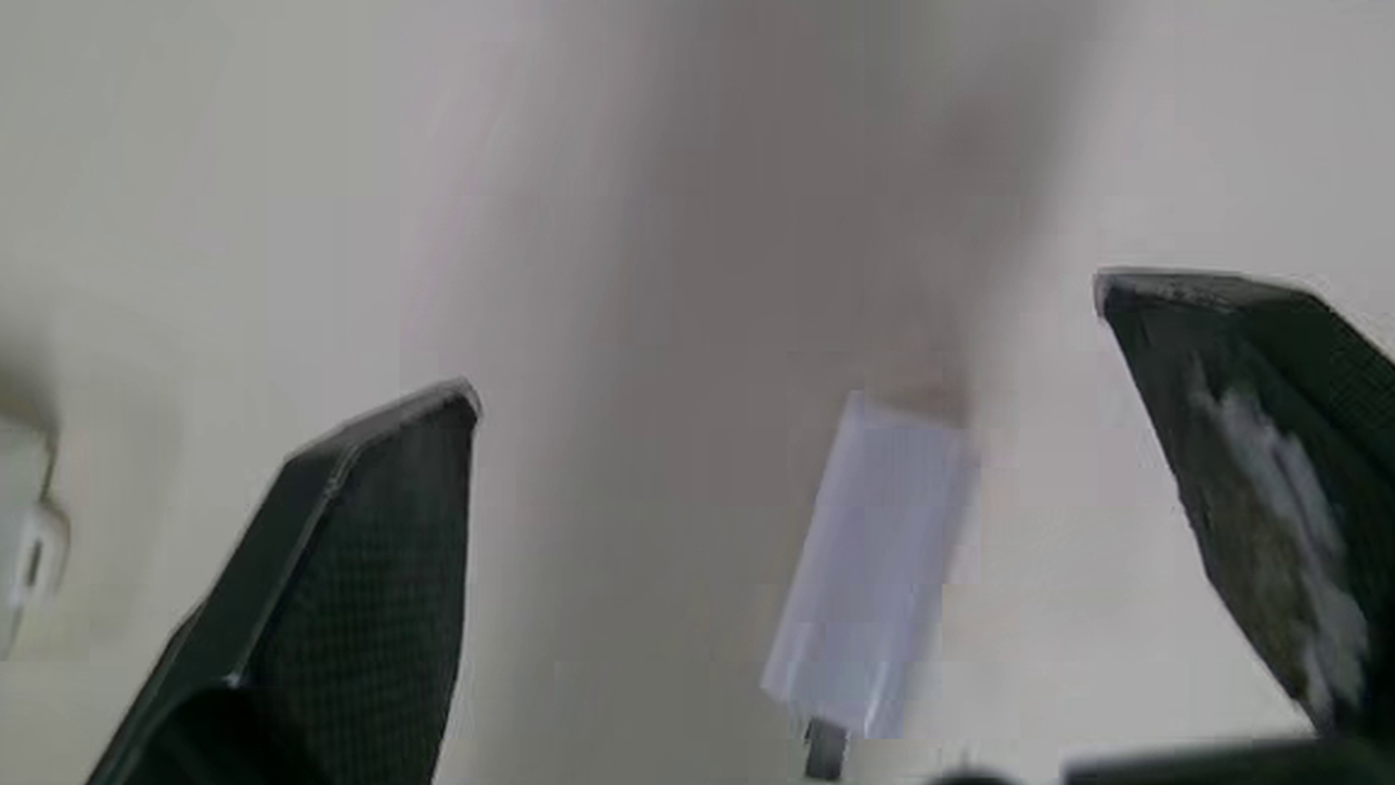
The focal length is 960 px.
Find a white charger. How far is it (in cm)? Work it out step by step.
Location: (873, 568)
Edge pixels: (811, 777), (925, 403)
Size in the image = sqrt((925 - 811)^2 + (777 - 403)^2) = 391 px
Actual size ≈ 6.2 cm
Distance from the camera = focal length * actual size / size in the image = 960 * 6.2 / 391 = 15.2 cm
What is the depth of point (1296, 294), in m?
0.076
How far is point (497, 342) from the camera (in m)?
0.177
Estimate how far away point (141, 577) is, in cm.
18.2
